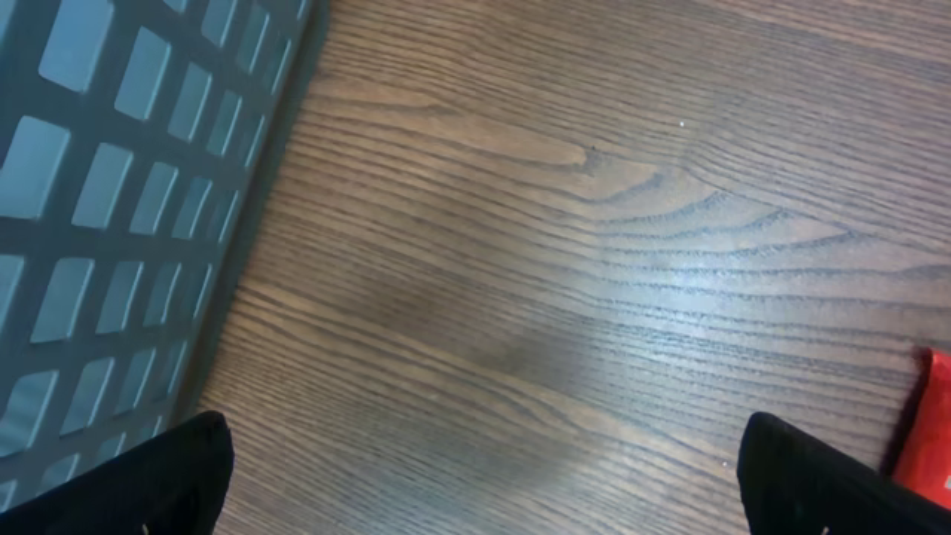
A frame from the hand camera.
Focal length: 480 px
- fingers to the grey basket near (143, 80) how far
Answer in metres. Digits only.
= 0.146
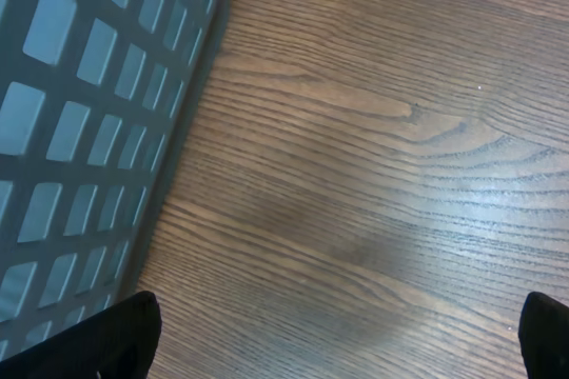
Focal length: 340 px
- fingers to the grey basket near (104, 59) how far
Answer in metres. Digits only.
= 0.147
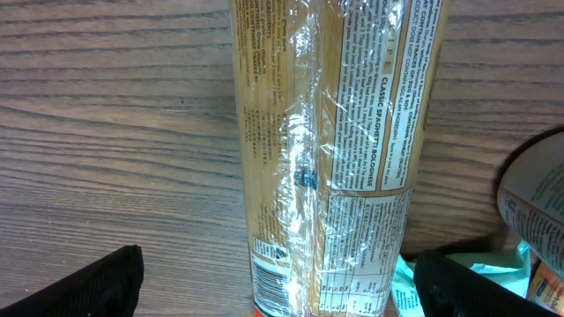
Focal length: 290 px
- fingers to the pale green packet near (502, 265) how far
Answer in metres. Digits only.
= 0.152
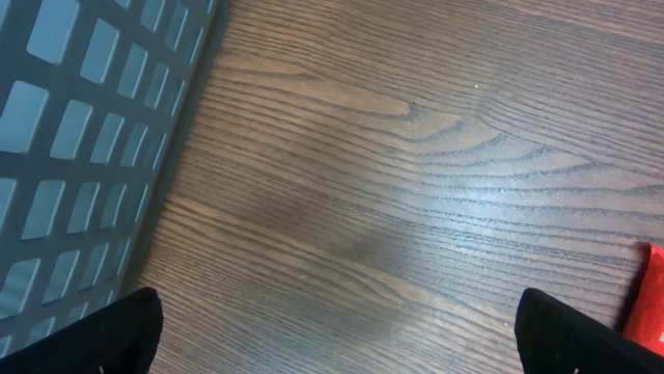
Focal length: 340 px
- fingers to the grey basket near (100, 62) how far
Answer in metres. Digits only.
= 0.146
